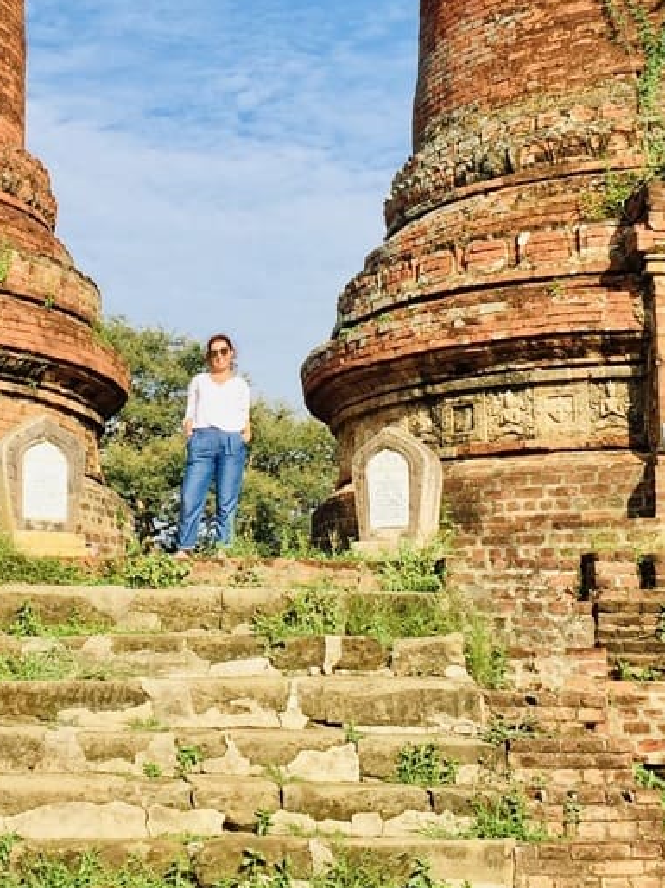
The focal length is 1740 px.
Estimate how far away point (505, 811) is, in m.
7.23
